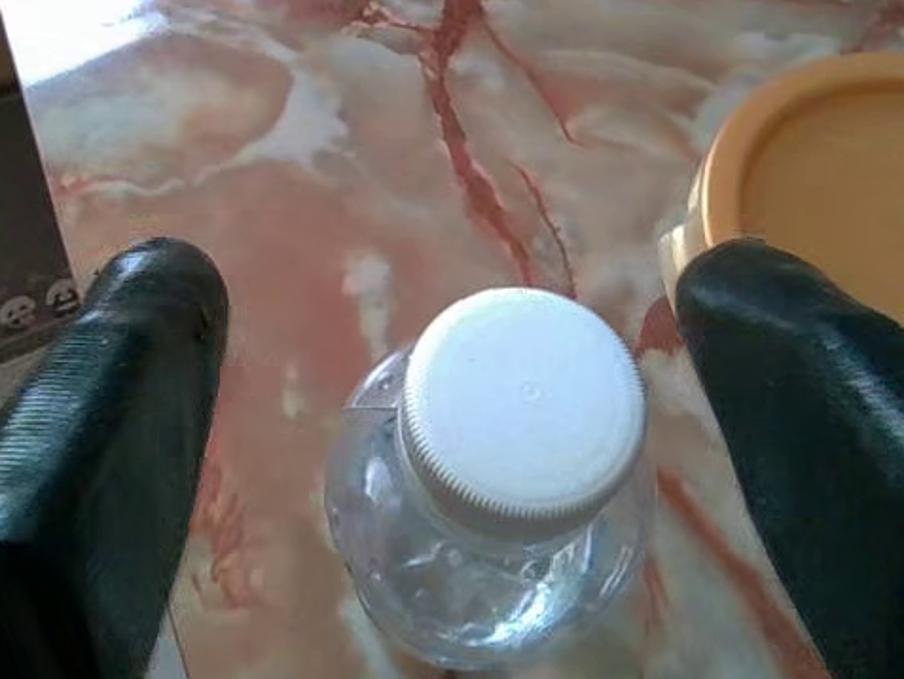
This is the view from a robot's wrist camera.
1. i wonder if the white lid located at (522, 406) is wider than 13 mm
[A] No
[B] Yes
[B]
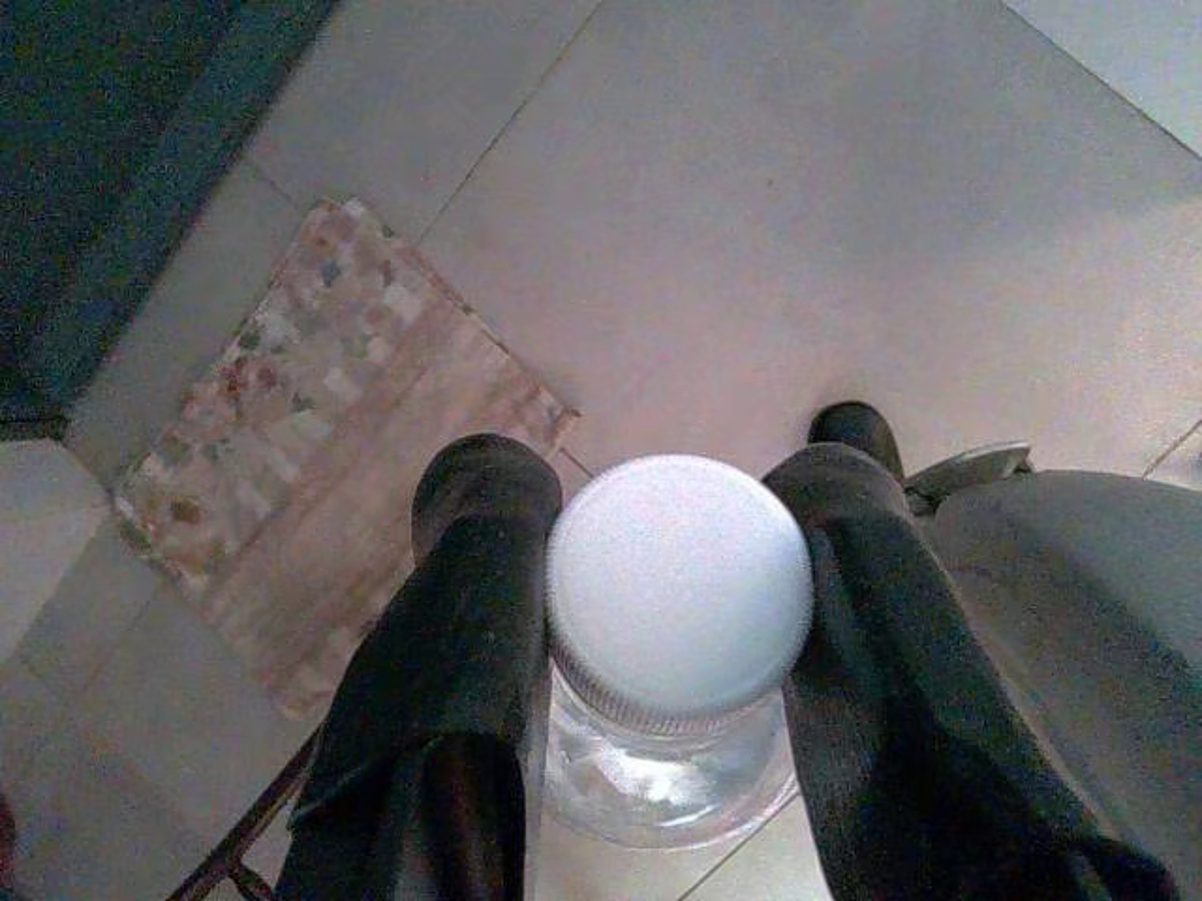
2. i wonder if the smooth white plastic lid located at (678, 567) is wider than 60 mm
[A] No
[B] Yes
[A]
